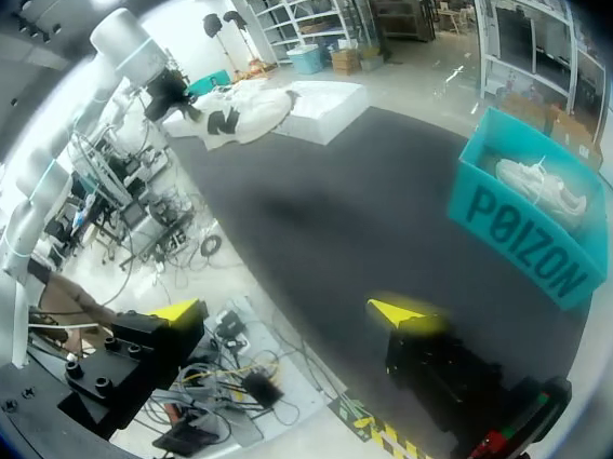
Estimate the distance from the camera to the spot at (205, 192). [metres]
0.76
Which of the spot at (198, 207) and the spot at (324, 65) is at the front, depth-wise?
spot at (198, 207)
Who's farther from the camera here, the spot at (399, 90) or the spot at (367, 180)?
spot at (399, 90)
